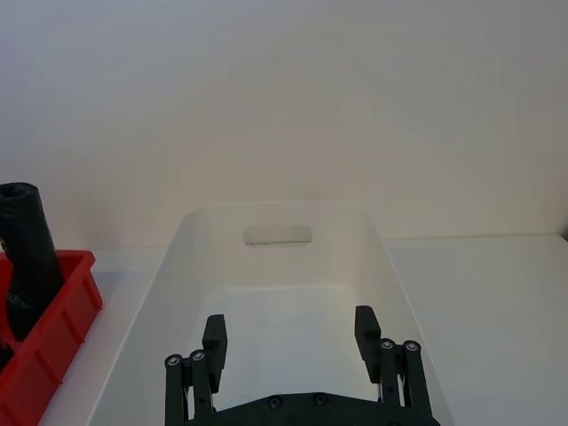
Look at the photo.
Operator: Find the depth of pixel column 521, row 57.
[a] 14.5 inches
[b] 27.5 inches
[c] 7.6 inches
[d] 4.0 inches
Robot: [a] 14.5 inches
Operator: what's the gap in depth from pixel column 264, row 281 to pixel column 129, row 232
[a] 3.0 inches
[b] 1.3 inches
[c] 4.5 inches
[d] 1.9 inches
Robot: [a] 3.0 inches
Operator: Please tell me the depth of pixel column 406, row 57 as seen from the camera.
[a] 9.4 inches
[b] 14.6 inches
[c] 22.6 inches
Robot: [b] 14.6 inches
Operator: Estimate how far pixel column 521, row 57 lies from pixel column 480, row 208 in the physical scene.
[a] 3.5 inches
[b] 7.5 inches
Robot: [b] 7.5 inches
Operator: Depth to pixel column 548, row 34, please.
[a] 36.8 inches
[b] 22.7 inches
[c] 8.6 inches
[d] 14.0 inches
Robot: [d] 14.0 inches
